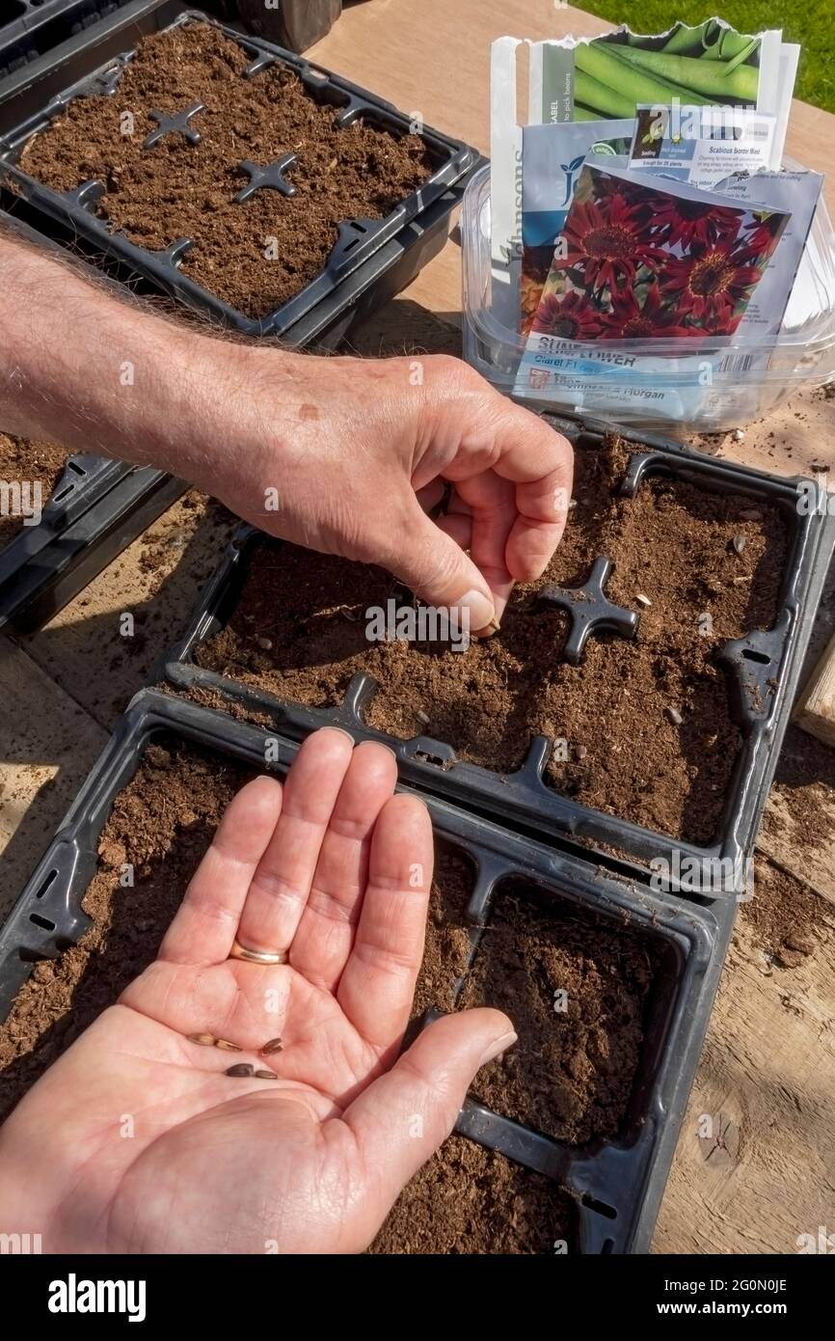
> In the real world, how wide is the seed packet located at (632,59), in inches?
roughly 3.6 in
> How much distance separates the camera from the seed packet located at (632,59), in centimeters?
roughly 43.2 cm
